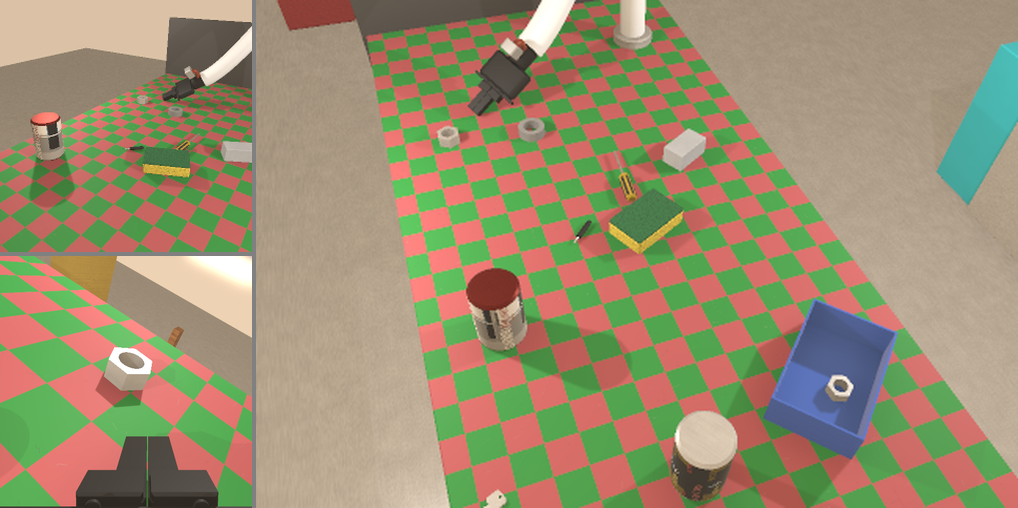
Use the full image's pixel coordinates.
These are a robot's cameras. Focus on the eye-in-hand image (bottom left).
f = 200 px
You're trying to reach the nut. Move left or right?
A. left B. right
A
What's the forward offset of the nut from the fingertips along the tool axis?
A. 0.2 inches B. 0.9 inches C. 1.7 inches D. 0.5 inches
C
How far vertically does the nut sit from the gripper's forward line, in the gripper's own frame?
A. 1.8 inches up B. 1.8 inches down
A
